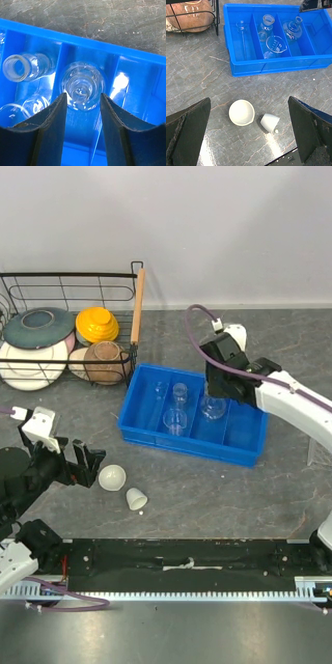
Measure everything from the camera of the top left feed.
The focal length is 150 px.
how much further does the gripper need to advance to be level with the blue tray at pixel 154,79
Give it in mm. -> 80
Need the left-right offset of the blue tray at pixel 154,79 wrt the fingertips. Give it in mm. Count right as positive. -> 122
